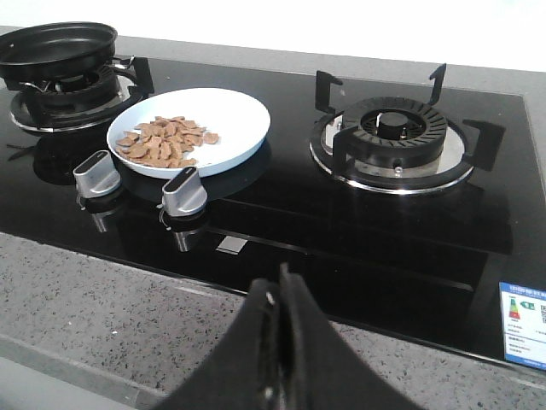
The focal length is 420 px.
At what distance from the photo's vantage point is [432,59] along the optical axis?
68.3cm

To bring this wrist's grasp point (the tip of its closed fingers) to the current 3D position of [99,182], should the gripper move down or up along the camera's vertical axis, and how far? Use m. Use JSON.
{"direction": "up", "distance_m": 0.044}

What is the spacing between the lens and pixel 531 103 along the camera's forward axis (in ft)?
1.823

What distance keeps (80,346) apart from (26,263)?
109 millimetres

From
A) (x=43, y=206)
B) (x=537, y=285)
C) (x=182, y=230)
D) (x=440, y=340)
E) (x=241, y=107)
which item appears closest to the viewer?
(x=440, y=340)

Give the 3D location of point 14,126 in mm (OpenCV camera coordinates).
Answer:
(-330, -88, 548)

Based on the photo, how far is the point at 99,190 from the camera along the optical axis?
0.405 m

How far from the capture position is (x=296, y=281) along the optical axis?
4.37 inches

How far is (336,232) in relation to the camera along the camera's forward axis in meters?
0.372

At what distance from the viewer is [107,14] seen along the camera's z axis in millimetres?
814

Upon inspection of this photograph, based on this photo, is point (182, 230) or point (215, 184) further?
point (215, 184)

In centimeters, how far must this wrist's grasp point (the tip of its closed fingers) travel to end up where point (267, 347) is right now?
3.6

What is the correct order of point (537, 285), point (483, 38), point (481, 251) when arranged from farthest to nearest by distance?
point (483, 38) → point (481, 251) → point (537, 285)

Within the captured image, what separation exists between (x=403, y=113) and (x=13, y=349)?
0.429m

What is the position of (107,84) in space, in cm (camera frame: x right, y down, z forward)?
(-21.5, -14.7, 56.0)

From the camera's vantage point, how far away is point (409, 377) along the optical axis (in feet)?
0.899

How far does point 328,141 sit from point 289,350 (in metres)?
0.399

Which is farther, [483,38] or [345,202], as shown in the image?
[483,38]

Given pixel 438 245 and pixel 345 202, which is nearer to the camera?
pixel 438 245

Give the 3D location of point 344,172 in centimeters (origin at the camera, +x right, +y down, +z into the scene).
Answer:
(7.4, -2.3, 42.2)

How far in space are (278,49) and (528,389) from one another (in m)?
0.634

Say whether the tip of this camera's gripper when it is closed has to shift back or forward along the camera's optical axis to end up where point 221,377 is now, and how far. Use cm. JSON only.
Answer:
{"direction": "back", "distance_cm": 4.7}

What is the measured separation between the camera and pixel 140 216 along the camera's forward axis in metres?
0.401

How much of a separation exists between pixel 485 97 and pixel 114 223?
48.6 cm

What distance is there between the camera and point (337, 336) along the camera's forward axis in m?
0.082

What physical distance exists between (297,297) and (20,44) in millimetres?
632

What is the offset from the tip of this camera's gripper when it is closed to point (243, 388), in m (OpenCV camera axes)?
(-0.007, -0.002, -0.050)
